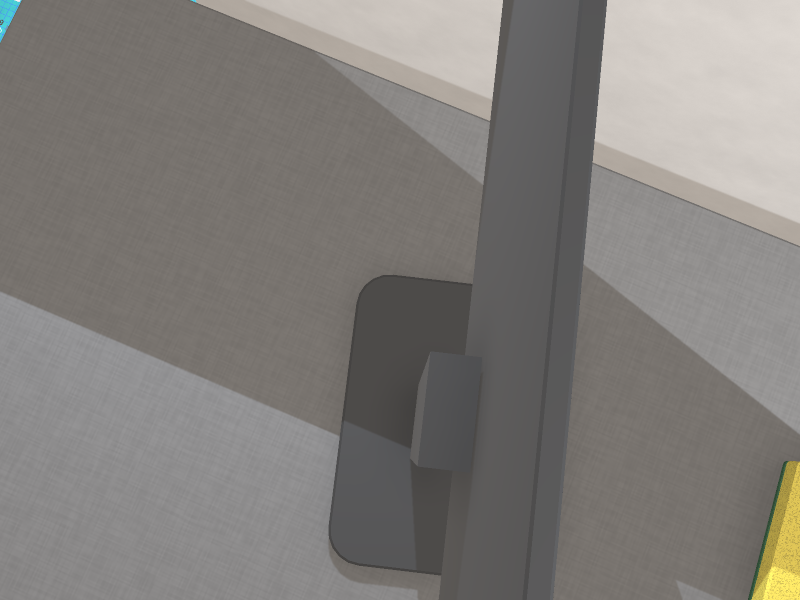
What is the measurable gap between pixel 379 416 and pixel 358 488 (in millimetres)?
56

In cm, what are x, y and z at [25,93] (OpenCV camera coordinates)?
(-30.1, -16.6, 77.3)

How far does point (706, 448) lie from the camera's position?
28.86 inches

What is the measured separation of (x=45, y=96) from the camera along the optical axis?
2.536 ft

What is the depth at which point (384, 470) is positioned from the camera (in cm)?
72.0

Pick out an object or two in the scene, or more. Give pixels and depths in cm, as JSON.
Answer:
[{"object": "monitor", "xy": [509, 327], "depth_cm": 36.5}]

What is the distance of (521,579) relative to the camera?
0.845ft

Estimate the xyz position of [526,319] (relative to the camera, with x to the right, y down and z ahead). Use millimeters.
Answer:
(41, 6, 314)

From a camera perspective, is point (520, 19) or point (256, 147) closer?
point (520, 19)

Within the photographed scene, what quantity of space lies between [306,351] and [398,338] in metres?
0.072

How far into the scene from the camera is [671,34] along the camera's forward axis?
0.794 metres

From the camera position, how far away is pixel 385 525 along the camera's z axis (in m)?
0.714

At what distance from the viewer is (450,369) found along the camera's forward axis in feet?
1.514

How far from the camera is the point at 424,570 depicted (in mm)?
709

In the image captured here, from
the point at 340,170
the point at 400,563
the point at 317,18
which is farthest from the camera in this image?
the point at 317,18

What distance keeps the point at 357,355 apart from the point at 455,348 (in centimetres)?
7.5

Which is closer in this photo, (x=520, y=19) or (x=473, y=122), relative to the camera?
(x=520, y=19)

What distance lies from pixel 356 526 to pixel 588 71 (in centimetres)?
50.7
